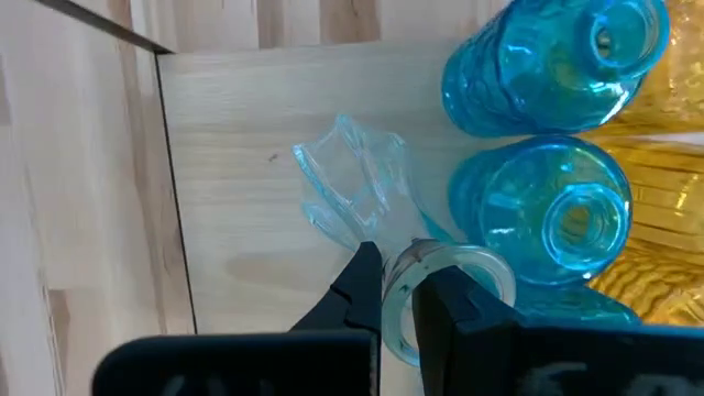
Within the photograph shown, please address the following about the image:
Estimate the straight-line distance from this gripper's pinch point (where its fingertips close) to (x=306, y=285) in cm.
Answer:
14.1

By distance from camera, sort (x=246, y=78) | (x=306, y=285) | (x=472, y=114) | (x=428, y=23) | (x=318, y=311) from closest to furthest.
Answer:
(x=318, y=311)
(x=472, y=114)
(x=246, y=78)
(x=306, y=285)
(x=428, y=23)

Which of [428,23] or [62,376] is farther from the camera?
[62,376]

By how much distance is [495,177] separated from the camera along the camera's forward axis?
0.152m

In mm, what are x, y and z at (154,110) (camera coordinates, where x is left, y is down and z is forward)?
(150, -64, 260)

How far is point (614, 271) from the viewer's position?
0.186 m

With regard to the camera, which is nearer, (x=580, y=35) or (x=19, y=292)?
(x=580, y=35)

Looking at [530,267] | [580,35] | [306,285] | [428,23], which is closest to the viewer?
[580,35]

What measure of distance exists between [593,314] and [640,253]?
52 mm

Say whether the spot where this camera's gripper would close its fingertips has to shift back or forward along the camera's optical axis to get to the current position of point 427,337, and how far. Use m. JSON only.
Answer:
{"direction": "back", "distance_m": 0.037}

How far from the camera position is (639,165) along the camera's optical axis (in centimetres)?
17.3

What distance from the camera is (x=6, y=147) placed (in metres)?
0.260

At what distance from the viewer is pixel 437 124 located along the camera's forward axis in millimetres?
224

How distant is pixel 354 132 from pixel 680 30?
150 mm

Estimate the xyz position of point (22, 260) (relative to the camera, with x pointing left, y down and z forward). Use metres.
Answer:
(0.259, 0.048, 0.273)

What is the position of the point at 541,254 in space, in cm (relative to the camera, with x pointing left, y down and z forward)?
(-7.2, 2.2, 14.0)

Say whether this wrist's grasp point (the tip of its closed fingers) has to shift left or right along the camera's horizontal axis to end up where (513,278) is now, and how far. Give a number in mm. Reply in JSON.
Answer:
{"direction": "right", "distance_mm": 30}

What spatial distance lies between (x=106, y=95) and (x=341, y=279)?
0.883ft

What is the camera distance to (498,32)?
142 mm

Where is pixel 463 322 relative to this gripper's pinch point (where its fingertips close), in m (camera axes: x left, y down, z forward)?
(-0.007, 0.003, -0.049)

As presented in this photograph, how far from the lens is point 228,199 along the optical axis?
227 mm

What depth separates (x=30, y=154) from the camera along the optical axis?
0.856 feet

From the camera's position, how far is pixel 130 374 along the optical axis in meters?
0.036

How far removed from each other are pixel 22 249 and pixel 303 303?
225 millimetres

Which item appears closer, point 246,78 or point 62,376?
point 246,78

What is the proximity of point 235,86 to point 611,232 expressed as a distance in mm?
206

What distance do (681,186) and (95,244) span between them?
0.367 m
